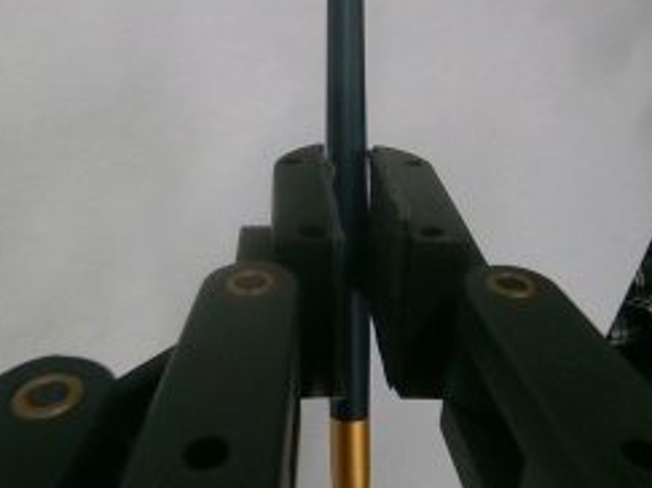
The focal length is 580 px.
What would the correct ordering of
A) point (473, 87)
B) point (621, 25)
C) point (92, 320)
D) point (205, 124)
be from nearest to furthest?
point (92, 320), point (205, 124), point (473, 87), point (621, 25)

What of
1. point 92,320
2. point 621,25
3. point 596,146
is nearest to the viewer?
point 92,320

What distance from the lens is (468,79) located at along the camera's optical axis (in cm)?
22.4

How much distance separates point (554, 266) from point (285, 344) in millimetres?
180

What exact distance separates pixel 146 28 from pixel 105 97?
0.03 meters

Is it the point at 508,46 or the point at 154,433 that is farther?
the point at 508,46

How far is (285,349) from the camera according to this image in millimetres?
66

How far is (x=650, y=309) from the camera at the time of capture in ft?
0.95

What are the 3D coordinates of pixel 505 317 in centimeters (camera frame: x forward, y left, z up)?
(7.2, -2.2, -0.9)

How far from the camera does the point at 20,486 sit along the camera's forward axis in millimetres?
50

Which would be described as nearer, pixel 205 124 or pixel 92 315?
pixel 92 315

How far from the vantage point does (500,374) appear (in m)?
0.07

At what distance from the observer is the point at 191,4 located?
0.608ft

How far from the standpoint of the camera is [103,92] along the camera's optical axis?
16.9cm

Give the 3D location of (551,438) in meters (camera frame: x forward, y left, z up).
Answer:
(0.056, -0.022, -0.019)

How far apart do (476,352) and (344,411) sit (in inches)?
1.46

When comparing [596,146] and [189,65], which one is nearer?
[189,65]

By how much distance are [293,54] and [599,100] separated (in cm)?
13.8

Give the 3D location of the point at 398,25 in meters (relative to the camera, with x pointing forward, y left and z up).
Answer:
(0.216, -0.027, 0.081)

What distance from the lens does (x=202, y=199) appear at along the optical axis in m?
0.17

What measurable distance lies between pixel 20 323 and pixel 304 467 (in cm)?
8.8

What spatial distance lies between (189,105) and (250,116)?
0.77 inches

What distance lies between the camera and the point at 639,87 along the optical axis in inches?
10.34
